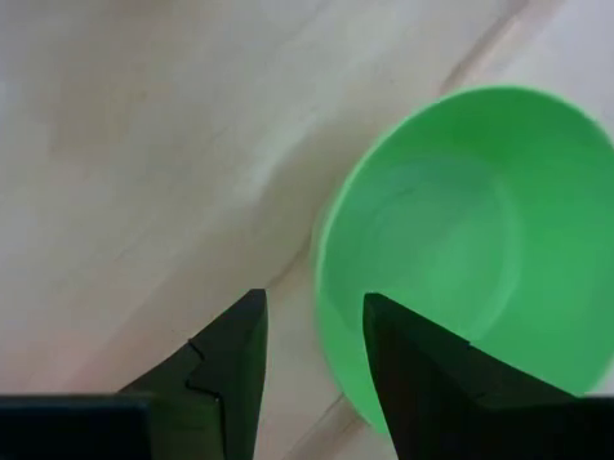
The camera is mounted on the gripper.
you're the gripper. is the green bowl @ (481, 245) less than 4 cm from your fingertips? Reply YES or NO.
NO
